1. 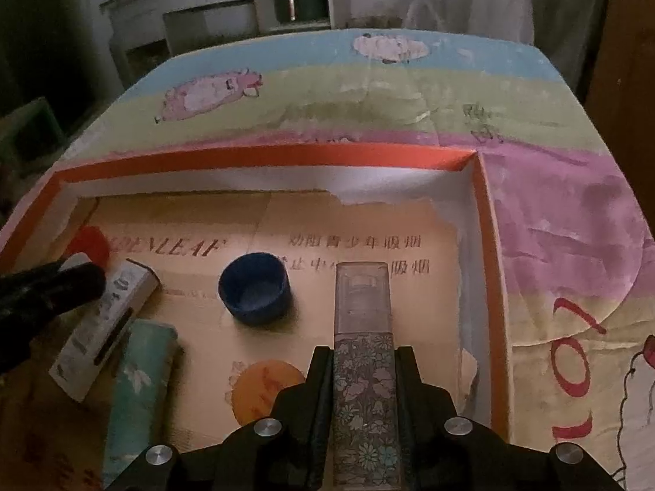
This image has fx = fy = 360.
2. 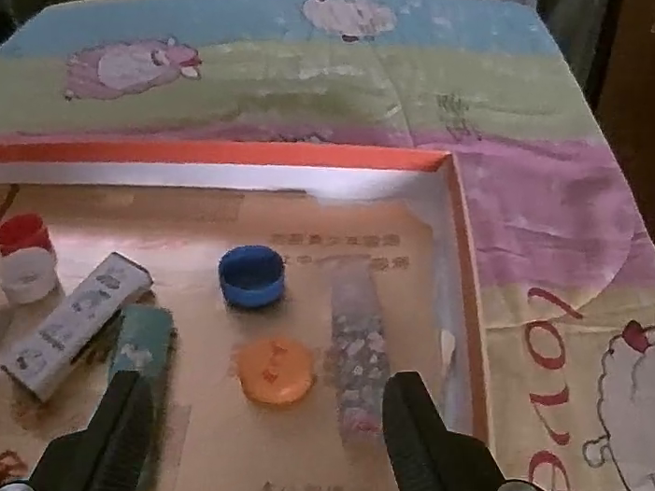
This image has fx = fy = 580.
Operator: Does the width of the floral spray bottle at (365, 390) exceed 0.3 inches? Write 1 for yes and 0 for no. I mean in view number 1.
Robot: 1
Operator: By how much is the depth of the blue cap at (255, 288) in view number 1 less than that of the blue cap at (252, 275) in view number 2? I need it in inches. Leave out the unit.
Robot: 4.2
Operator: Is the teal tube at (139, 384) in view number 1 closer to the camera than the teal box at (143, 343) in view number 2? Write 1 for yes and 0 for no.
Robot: 1
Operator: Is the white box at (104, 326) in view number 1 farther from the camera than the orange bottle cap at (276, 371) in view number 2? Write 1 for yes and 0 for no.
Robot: 0
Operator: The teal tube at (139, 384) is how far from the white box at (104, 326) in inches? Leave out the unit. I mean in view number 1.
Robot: 1.5
